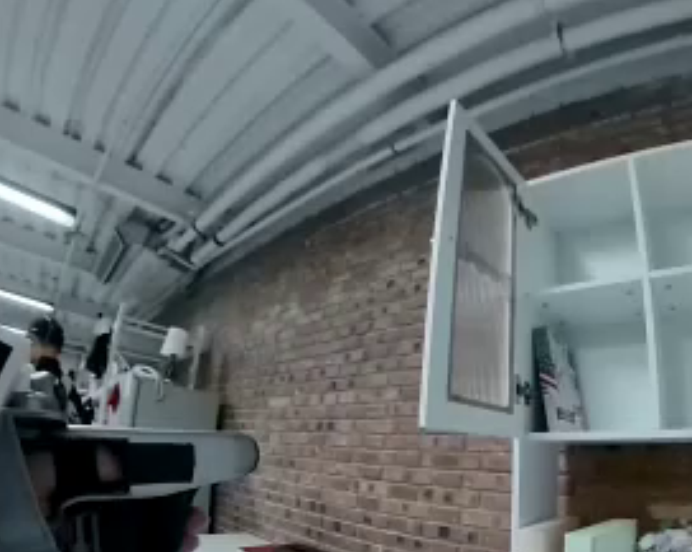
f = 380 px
**In this picture, how far from the camera is point (260,164), in meters?**
2.05 metres

**Is the distance from the camera to point (553,497) greater than the distance to point (319,375)? (Y/N)**
N

**What's the distance to point (220,286) from the camera position, in meters?**
3.14 metres

**what depth is point (644,69) at
I need it in meters.**
1.10 metres

**Which has the lower depth value, point (151,354) or point (553,47)?**
point (553,47)

**Estimate, in the real 3D scene, the distance from point (319,375) to point (644,69). I need it in meters.**
1.81 metres

